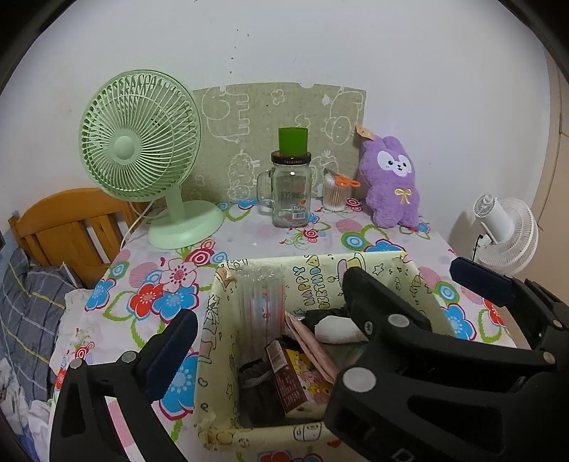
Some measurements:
(1) please estimate depth for point (439, 163)
[mm]
Solution: 488 mm.
(2) Any idea how far point (179, 155) is from point (248, 409)? [mm]
Solution: 310 mm.
(3) I'm trying to figure out how much farther back point (323, 242) is than point (122, 121). Any idea? [mm]
Solution: 196 mm.
(4) How far is point (179, 155) from me, looking through this camera? [mm]
Solution: 258 mm.
